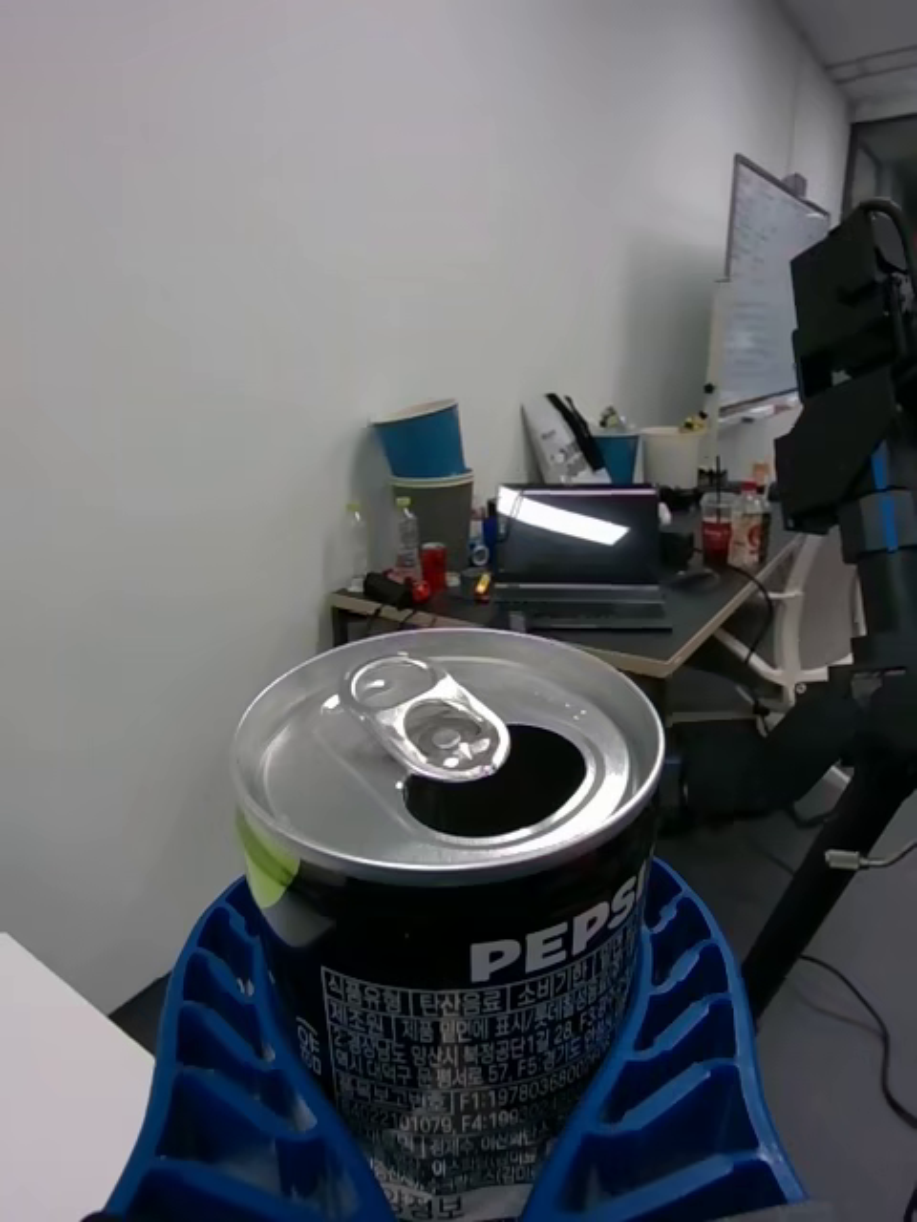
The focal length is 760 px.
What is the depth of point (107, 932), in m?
1.399
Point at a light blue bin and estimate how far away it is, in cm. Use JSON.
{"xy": [425, 440], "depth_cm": 167.9}
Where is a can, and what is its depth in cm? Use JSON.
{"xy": [430, 558], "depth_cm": 167.5}
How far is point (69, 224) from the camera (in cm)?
112.5
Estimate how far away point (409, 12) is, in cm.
162.2
